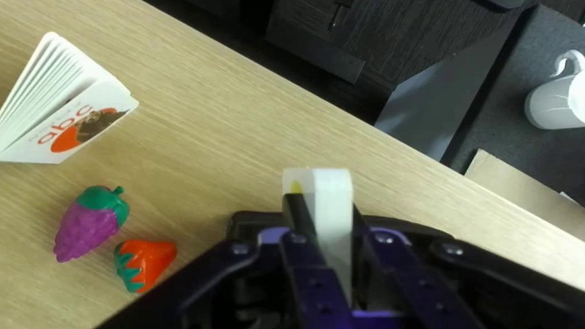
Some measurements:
Q1. How wide should I open the fingers to get around the purple toy fruit?
A1. 4 cm

Q2. Roughly how long would you say the purple toy fruit is?
A2. 6 cm

Q3. From where this photo was taken, how far away is the purple toy fruit?
A3. 32 cm

Q4. What's the distance from my viewpoint to the red toy strawberry?
A4. 33 cm

